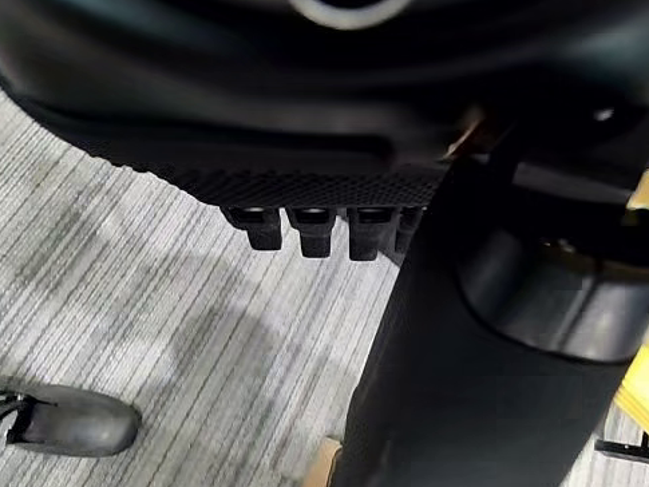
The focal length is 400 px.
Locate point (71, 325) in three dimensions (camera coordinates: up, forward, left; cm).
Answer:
(-9.3, 46.2, 28.2)

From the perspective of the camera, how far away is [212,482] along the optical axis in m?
0.48

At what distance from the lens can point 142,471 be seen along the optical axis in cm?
45.2

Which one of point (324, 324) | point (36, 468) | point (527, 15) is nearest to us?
point (527, 15)

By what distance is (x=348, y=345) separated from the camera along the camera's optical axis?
1.970ft

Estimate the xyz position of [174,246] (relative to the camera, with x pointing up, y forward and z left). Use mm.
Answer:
(-6, 521, 187)

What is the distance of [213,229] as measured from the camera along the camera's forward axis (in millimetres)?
544

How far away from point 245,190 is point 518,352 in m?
0.06

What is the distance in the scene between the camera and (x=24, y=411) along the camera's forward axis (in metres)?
0.39

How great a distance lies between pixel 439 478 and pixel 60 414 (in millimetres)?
470

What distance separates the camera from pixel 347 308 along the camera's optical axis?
0.61 m

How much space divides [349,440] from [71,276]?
0.50m

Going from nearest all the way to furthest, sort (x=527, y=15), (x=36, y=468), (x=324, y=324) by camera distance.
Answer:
(x=527, y=15) < (x=36, y=468) < (x=324, y=324)

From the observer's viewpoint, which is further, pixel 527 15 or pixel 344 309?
pixel 344 309

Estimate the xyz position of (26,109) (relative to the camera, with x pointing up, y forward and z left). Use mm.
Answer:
(19, 61, 42)

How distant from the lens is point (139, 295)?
1.620ft

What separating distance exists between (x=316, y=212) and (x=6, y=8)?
82mm

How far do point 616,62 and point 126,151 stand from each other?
66 millimetres

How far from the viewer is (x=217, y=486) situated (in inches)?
18.81

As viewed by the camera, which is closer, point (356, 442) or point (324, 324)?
point (356, 442)

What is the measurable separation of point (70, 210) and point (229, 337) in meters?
0.23

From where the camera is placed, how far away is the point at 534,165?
0.05 m

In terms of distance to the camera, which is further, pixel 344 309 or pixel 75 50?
pixel 344 309
